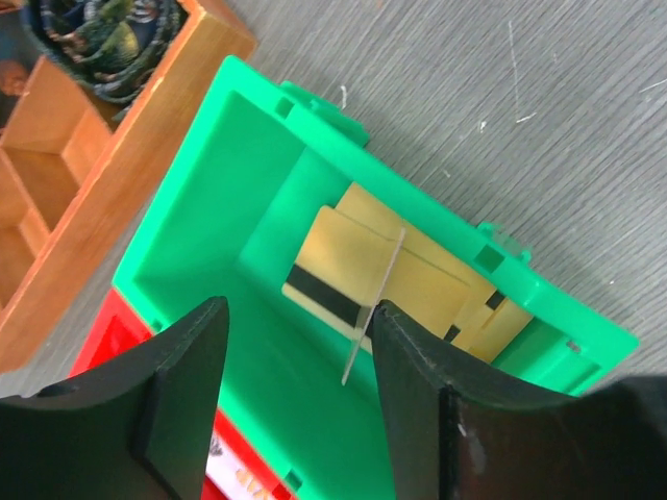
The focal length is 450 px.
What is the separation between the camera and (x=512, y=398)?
7.0 centimetres

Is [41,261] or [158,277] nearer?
[158,277]

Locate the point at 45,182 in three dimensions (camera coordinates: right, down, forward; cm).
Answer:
(-20.3, -4.7, 30.3)

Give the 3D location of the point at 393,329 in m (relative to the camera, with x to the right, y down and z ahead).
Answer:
(0.015, 0.020, 0.114)

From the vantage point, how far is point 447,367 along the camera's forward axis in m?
0.09

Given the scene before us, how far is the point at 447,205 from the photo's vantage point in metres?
0.22

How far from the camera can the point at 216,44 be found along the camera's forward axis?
235 millimetres

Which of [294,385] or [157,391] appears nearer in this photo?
[157,391]

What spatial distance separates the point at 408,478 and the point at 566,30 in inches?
7.44

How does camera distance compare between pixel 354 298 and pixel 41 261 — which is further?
pixel 41 261

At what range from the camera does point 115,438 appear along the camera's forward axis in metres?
0.06

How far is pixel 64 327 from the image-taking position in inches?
13.79

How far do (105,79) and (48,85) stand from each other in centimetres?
8.1

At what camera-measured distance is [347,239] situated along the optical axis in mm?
229

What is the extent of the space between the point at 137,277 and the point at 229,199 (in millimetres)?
57

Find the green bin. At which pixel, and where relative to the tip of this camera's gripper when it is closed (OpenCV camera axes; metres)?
(214, 198), offset (-0.044, -0.044, 0.062)

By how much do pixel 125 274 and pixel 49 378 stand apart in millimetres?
237

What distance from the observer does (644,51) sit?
183mm
